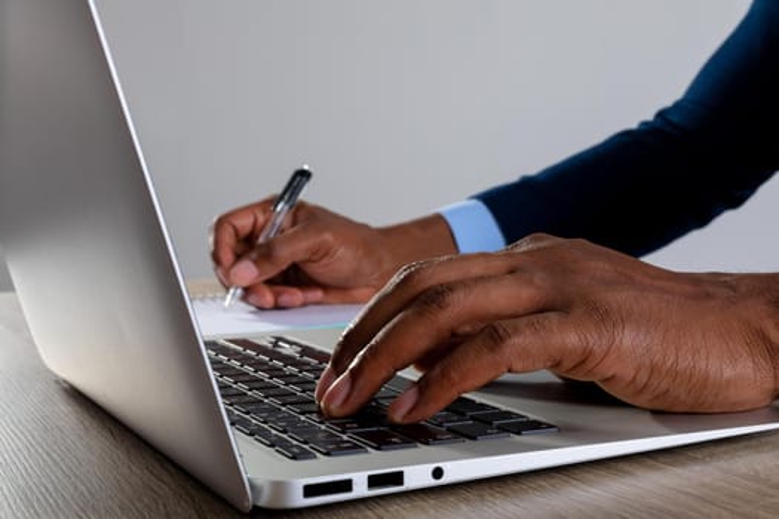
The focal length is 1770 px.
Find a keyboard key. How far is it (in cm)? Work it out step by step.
Pixel: (428, 433)
Edge pixels: (392, 427), (463, 441)
Size in the image = sqrt((463 - 392)^2 + (441 - 427)^2) = 72 px
Physical size: about 2.6 cm
Distance = focal length * physical size / size in the image = 1770 * 2.6 / 72 = 63.9 cm
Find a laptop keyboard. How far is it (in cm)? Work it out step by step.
Pixel: (307, 432)
Edge pixels: (218, 384), (557, 429)
Size in the image = sqrt((557 - 218)^2 + (429 - 384)^2) = 342 px
Physical size: about 12.7 cm
Distance = focal length * physical size / size in the image = 1770 * 12.7 / 342 = 65.7 cm
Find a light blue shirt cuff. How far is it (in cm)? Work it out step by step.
Pixel: (474, 227)
Edge pixels: (448, 205), (502, 248)
Size in the image = sqrt((502 - 448)^2 + (248 - 205)^2) = 69 px
Physical size: about 4.1 cm
Distance = focal length * physical size / size in the image = 1770 * 4.1 / 69 = 105.2 cm
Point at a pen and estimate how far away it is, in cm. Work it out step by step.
Pixel: (276, 218)
Edge pixels: (226, 307), (306, 165)
Size in the image = sqrt((306 - 226)^2 + (307 - 165)^2) = 163 px
Physical size: about 9.4 cm
Distance = focal length * physical size / size in the image = 1770 * 9.4 / 163 = 102.1 cm
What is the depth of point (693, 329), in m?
0.68
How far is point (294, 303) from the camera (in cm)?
96.4
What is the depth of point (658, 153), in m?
1.11
